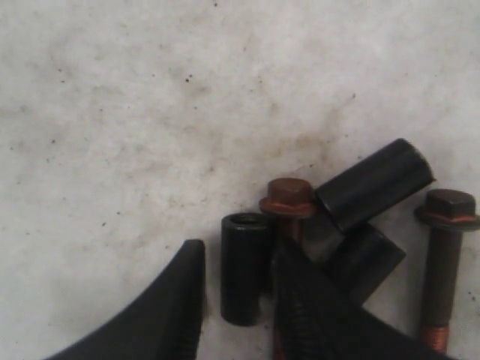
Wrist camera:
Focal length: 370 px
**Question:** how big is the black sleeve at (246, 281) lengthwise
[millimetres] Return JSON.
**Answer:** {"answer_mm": 36}

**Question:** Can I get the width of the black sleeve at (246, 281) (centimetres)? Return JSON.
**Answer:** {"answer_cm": 1.6}

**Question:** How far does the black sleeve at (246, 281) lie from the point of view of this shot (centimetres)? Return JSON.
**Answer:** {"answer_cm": 11.8}

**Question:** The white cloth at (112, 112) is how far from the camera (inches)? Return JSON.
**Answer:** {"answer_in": 5.0}

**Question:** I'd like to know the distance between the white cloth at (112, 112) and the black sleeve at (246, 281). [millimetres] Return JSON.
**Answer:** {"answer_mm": 72}

